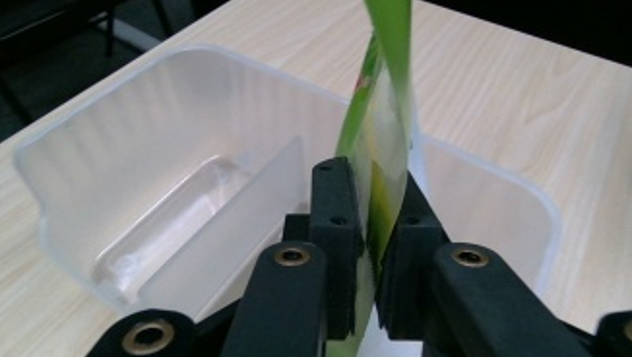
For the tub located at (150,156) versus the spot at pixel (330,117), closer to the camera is the spot at pixel (330,117).
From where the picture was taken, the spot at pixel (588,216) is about 29.6 centimetres away.
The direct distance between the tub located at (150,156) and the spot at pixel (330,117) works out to 12.6 centimetres.
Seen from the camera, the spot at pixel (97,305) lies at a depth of 24.7 centimetres.
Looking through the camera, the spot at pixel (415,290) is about 8.4 centimetres away.
